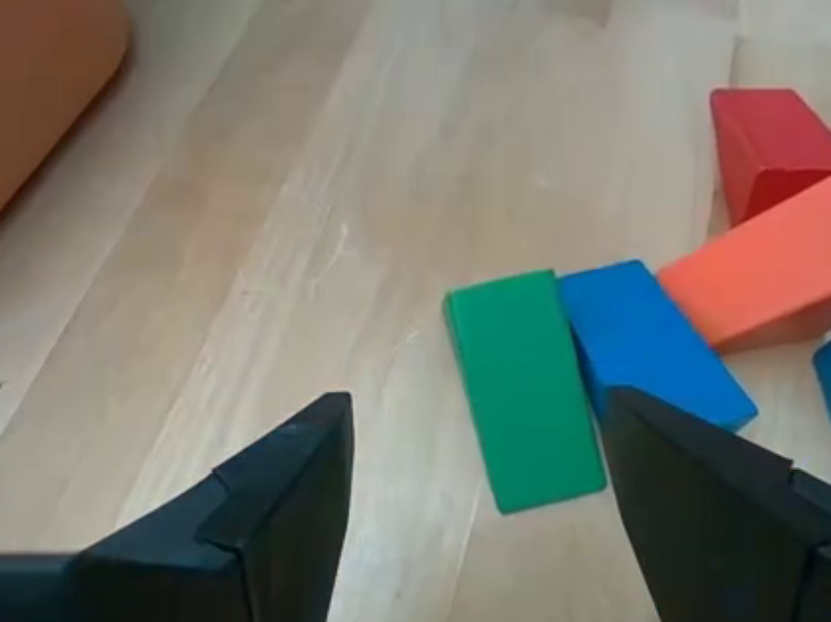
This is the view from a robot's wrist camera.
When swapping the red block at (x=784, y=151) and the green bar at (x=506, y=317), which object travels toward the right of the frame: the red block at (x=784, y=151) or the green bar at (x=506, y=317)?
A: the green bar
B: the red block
A
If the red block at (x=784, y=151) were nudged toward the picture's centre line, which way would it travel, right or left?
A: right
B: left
B
